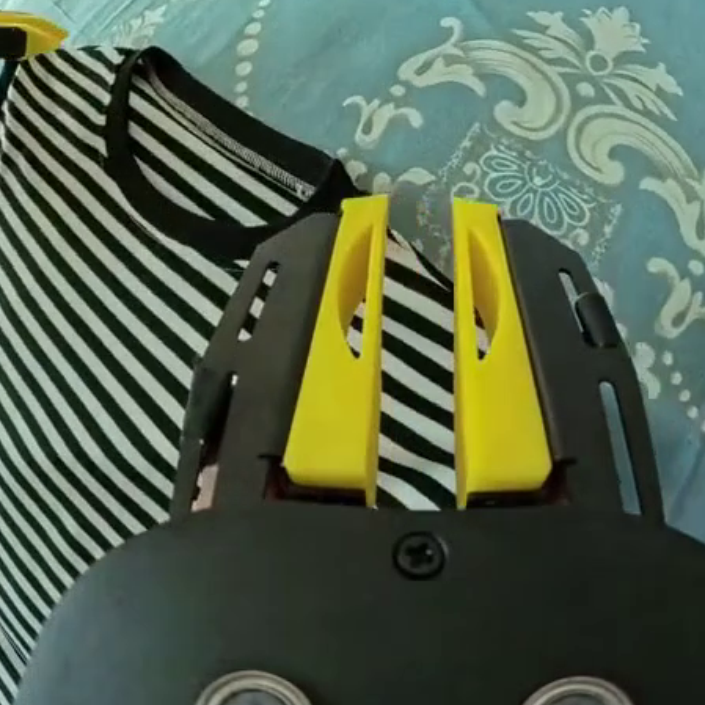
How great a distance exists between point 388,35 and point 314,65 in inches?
2.65

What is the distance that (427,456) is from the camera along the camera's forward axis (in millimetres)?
252

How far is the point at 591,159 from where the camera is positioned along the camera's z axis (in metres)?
0.25

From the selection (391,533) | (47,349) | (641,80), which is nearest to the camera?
(391,533)

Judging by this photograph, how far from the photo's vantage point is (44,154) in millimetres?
343

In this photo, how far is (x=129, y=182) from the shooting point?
31.5 centimetres

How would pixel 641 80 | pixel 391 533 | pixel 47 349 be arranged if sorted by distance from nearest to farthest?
1. pixel 391 533
2. pixel 641 80
3. pixel 47 349

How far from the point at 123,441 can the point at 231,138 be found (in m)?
0.23

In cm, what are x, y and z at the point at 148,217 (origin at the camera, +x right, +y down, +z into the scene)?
(-15.7, -9.2, 30.7)

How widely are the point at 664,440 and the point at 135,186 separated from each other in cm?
41.4

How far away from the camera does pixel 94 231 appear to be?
31.8 cm

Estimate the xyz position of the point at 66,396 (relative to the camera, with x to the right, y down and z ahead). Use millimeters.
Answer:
(-214, 46, 305)

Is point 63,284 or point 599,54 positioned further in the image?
point 63,284

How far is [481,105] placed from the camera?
0.893 ft

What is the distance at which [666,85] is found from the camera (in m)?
0.24

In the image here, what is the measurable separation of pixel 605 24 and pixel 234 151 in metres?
0.33

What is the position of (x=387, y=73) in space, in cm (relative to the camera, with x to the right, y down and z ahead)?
(2.2, -21.2, 28.9)

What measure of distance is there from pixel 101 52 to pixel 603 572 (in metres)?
0.52

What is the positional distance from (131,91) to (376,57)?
0.23 meters

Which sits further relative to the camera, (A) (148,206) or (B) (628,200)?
(A) (148,206)

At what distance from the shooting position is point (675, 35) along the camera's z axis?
9.31 inches

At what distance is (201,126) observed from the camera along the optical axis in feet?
1.01
